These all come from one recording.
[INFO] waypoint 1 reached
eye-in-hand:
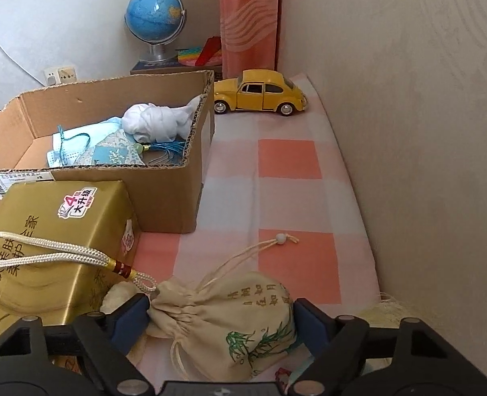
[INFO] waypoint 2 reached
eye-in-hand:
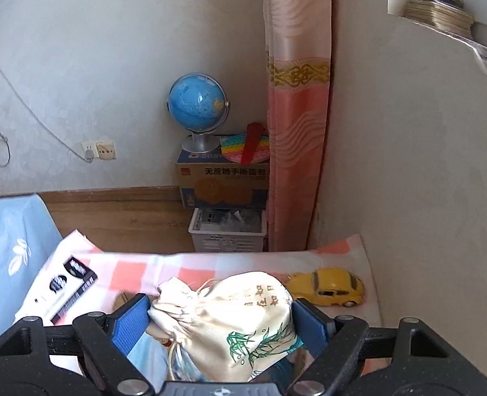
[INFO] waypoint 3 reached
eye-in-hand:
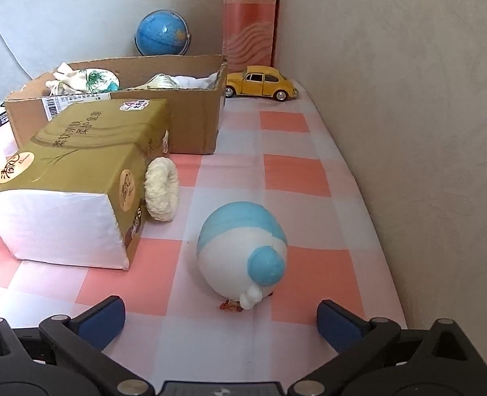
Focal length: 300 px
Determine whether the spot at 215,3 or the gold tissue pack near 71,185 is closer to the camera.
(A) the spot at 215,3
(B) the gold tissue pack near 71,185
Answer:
(B)
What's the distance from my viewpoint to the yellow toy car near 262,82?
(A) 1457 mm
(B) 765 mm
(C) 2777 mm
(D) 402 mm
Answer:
(D)
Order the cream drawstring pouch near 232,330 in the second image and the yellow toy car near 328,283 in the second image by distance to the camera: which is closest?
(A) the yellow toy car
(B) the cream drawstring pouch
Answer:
(B)
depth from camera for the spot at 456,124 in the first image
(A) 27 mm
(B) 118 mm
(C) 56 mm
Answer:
(B)
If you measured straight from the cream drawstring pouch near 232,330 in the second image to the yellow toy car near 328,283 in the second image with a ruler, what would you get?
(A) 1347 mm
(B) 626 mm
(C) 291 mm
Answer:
(C)
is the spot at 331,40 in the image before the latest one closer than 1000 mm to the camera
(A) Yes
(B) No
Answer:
(A)
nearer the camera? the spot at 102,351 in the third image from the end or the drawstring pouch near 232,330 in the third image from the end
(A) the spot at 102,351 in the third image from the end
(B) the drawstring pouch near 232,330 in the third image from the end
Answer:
(A)
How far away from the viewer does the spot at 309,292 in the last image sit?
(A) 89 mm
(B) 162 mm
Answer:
(B)
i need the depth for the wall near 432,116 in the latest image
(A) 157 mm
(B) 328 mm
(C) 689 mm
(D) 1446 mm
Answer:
(A)
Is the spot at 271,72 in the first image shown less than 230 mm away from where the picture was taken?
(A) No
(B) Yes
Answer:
(A)
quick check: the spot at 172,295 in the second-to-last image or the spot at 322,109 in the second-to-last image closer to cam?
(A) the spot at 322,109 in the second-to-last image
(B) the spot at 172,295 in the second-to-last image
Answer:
(B)
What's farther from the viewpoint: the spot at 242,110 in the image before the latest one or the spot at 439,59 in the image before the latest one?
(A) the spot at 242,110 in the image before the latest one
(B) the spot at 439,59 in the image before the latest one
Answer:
(A)
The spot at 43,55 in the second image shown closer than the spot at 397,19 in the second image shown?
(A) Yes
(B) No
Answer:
(B)
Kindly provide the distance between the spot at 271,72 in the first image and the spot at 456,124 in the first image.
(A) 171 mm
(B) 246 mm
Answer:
(B)
